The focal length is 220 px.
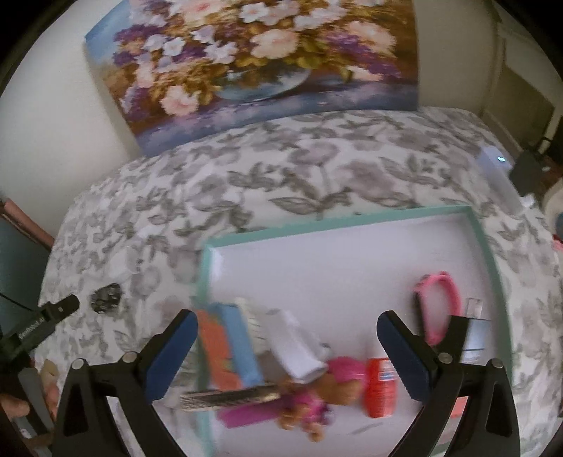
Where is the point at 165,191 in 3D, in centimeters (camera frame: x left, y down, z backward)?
(20.5, -9.5, -32.3)

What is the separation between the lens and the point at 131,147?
44.4cm

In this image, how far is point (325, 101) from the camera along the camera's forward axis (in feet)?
1.02

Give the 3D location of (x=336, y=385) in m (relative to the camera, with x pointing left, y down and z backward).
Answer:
(-0.036, 0.095, -0.125)

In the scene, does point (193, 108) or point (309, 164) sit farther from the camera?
point (193, 108)

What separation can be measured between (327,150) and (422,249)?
182 millimetres

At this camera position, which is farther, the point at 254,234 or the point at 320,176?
the point at 320,176

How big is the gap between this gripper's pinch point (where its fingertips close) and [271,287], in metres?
0.08

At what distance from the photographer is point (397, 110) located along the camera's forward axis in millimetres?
300

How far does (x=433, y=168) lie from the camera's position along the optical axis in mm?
229

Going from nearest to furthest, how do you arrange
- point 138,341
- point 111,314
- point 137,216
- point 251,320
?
point 251,320, point 138,341, point 111,314, point 137,216

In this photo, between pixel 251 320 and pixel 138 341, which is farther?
pixel 138 341

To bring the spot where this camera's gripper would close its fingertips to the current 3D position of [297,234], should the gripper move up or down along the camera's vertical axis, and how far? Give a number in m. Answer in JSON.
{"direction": "up", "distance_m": 0.049}

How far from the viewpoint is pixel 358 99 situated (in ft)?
0.98

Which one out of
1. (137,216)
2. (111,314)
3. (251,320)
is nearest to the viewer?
(251,320)

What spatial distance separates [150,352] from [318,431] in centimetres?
14.6

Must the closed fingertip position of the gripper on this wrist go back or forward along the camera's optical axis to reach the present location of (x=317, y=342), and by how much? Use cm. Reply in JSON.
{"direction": "forward", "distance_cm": 4.5}

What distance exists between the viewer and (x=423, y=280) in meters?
0.17

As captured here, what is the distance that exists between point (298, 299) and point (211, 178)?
22.6 centimetres

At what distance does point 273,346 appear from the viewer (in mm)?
136

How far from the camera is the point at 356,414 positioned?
5.41 inches

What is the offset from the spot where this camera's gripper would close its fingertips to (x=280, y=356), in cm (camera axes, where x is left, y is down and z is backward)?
(0.4, 3.6, -0.2)

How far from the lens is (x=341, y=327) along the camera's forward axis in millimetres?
176

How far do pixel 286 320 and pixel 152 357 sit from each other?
9.8 centimetres

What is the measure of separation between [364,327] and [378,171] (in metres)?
0.19

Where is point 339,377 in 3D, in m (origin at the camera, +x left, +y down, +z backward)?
(-0.038, 0.091, -0.128)

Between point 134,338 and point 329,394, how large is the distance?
24.8 centimetres
